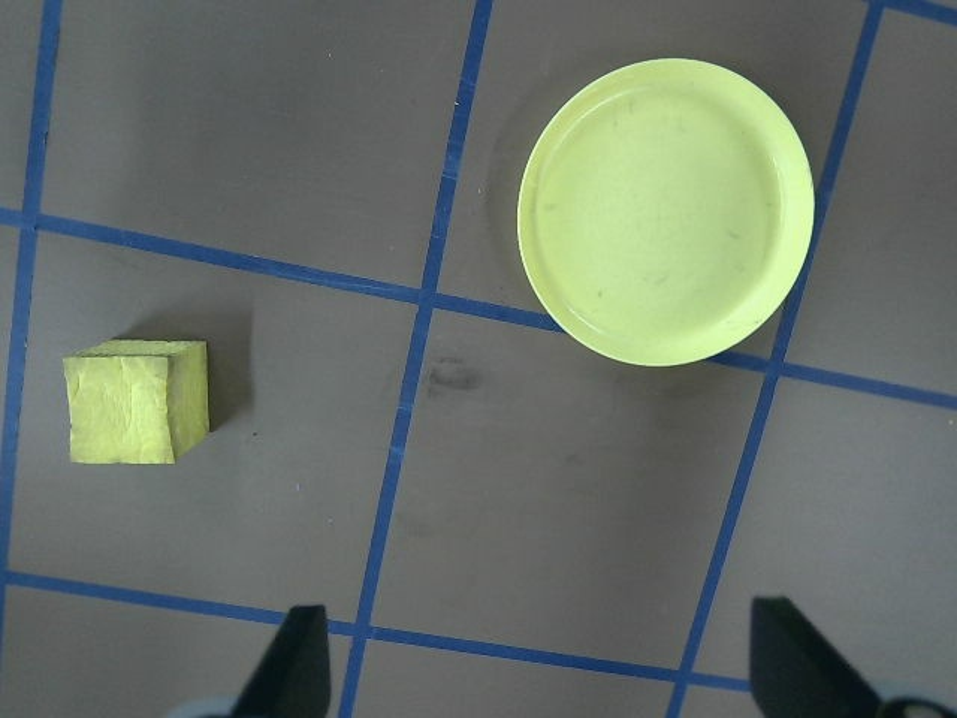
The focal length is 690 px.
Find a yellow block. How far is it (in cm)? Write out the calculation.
Pixel: (135, 403)
Endpoints: (68, 402), (210, 402)
Size in pixels = 210 - 68 = 142 px
Real size ≈ 8.0 cm
Depth = focal length * real size / size in pixels = 690 * 8.0 / 142 = 38.9 cm
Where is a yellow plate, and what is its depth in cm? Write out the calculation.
Pixel: (667, 211)
Endpoints: (665, 59), (665, 365)
Size in pixels = 365 - 59 = 306 px
Real size ≈ 18.5 cm
Depth = focal length * real size / size in pixels = 690 * 18.5 / 306 = 41.7 cm
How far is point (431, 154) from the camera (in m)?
0.422
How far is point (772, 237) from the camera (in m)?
0.439
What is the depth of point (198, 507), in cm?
45.9
